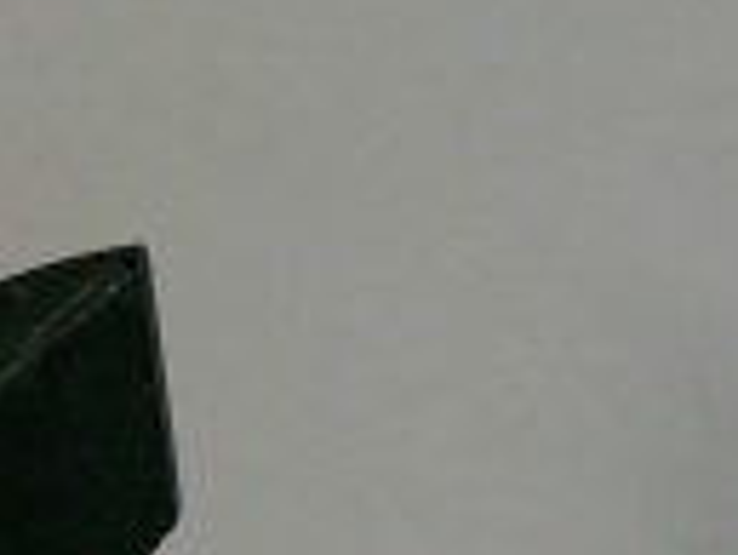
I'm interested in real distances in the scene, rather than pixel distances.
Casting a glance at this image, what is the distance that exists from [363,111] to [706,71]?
0.06 m

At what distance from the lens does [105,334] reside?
8.8 centimetres

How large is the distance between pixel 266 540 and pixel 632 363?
0.182 feet

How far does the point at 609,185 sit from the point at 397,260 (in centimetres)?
3.6

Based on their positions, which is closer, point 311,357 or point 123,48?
point 311,357

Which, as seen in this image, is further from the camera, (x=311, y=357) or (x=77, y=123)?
(x=77, y=123)

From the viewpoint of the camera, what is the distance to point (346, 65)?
9.35 inches

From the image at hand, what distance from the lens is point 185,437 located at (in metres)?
0.20

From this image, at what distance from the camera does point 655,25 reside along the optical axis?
21.1 centimetres

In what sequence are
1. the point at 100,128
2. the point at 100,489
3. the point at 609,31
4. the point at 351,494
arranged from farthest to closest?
the point at 100,128 → the point at 609,31 → the point at 351,494 → the point at 100,489

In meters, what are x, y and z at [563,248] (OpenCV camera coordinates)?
(0.030, -0.004, 0.189)

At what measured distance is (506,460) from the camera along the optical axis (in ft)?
0.56

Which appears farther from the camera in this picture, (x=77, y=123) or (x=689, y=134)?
(x=77, y=123)

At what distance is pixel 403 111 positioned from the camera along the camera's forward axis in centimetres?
22.4

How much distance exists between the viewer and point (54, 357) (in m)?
0.08

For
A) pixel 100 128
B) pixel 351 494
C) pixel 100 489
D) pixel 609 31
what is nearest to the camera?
pixel 100 489

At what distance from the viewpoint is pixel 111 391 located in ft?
0.29

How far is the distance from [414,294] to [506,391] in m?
0.03

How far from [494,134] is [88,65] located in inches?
3.90

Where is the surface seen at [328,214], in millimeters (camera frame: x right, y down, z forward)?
(-6, -11, 215)

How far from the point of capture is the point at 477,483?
170 mm

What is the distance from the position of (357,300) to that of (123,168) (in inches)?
2.58

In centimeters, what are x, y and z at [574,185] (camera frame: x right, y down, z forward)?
(3.3, -1.5, 19.6)
